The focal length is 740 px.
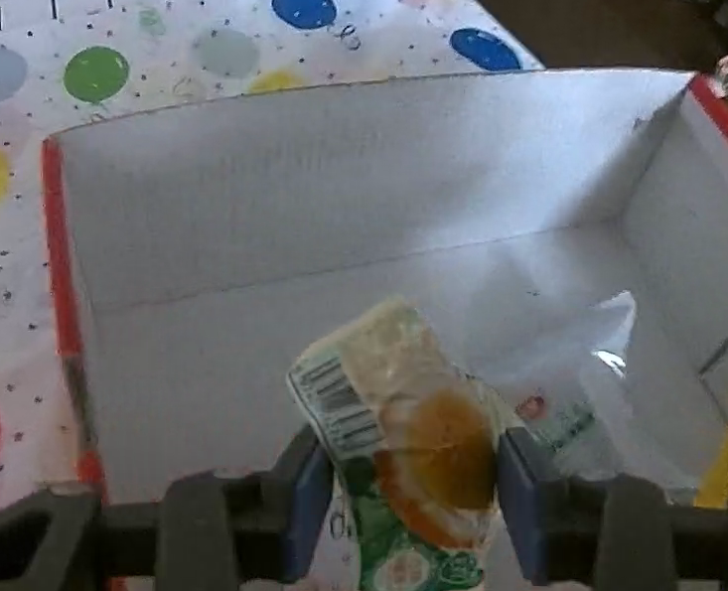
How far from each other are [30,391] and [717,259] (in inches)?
12.06

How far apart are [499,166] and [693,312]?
12.0 centimetres

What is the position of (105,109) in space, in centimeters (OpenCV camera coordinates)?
(-14.4, -10.1, 38.2)

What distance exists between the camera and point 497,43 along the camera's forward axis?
467mm

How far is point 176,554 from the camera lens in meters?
0.08

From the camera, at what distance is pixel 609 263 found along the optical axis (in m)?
0.37

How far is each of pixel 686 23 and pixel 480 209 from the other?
2.00 meters

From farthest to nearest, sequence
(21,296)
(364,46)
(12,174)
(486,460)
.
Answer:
(364,46) → (12,174) → (21,296) → (486,460)

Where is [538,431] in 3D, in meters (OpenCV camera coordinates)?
(0.071, 0.056, 0.294)

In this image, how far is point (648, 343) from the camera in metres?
0.34

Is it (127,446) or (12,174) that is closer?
(127,446)

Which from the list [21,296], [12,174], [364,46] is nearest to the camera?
[21,296]

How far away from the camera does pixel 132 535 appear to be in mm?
93

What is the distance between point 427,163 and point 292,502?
0.21 metres

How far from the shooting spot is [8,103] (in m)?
0.38

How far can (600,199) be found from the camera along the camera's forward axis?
1.185ft

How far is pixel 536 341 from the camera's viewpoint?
1.038ft

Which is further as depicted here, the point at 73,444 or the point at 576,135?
the point at 576,135

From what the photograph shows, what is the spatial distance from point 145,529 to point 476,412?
0.07 metres

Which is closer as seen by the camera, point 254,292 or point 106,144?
point 106,144

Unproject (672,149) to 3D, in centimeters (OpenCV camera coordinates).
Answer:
(14.7, -6.9, 32.7)

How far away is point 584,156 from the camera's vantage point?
1.084ft

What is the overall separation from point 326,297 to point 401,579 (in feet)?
0.65
